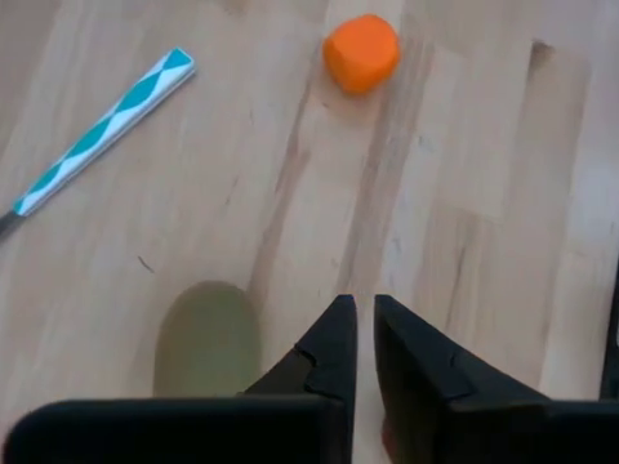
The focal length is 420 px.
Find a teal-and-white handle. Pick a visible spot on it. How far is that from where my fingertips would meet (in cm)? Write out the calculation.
Where the fingertips would meet: pixel (361, 309), depth ≈ 11.0 cm
Teal-and-white handle: pixel (174, 68), depth ≈ 22.5 cm
Forward = object depth - fingertip depth = 22.5 - 11.0 = 11.5 cm
Right of the fingertips ≈ -9.1 cm
Down from the fingertips ≈ -11.0 cm
Straight-line distance = √(forward² + right² + down²) = √(11.5² + (-9.1)² + (-11.0)²) = 18.3 cm
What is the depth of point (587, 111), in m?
0.287
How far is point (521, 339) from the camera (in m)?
0.258
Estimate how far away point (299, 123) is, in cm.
24.6
